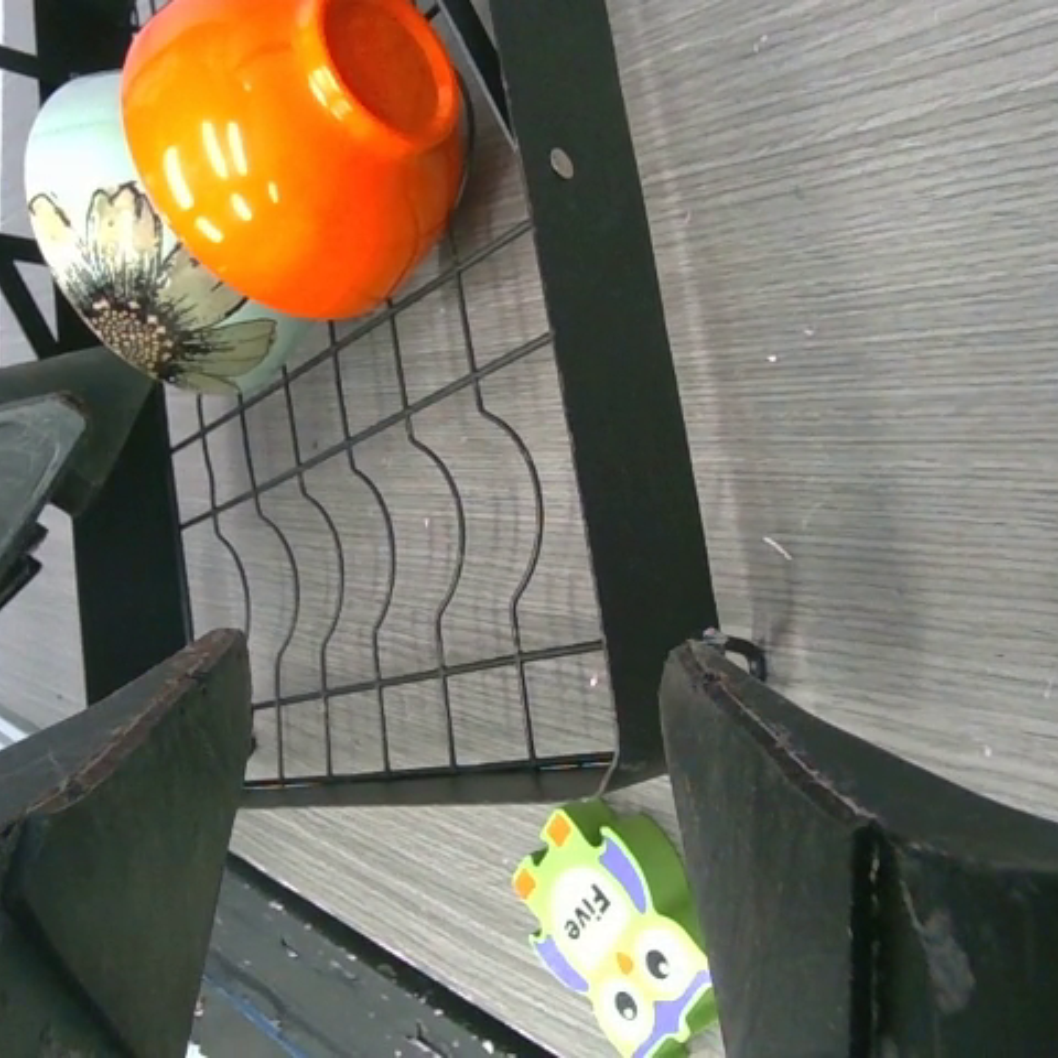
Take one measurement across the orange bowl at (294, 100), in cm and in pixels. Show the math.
True size ≈ 9.3 cm
Edges: (133, 159), (463, 159)
Size in pixels = 463 - 133 = 330 px
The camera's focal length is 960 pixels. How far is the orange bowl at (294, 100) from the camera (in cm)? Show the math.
Depth = focal length × true size / size in pixels = 960 × 9.3 / 330 = 27.1 cm
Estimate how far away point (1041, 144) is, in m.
0.20
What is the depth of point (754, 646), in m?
0.25
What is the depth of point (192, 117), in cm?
25.6
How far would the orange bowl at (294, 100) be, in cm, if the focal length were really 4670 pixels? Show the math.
Depth = focal length × true size / size in pixels = 4670 × 9.3 / 330 = 131.6 cm
